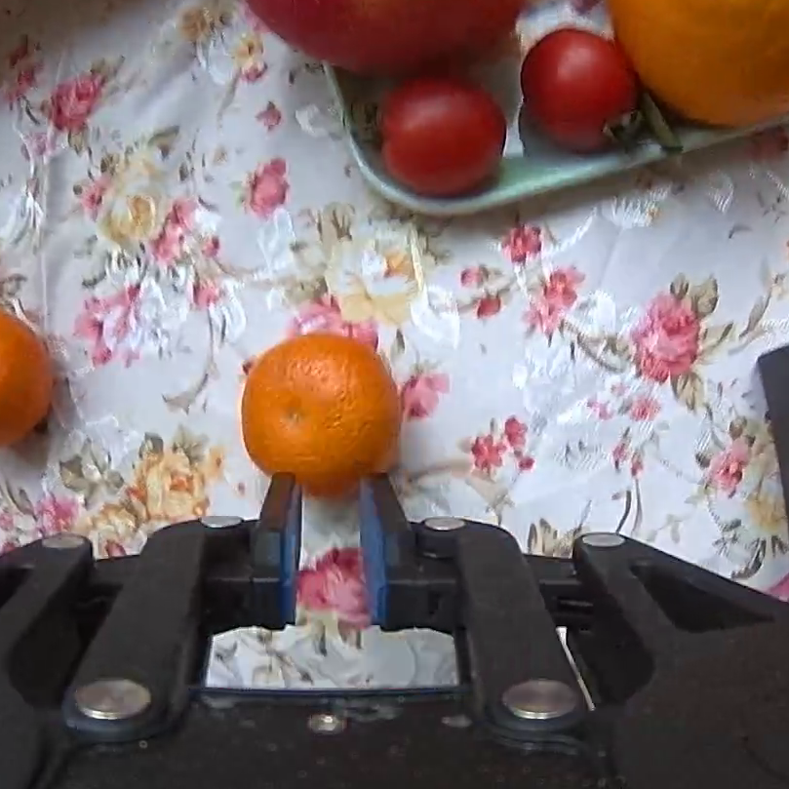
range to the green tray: 20cm.
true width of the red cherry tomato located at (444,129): 3cm.
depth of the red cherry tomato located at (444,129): 18cm.
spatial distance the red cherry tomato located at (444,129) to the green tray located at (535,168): 3cm.
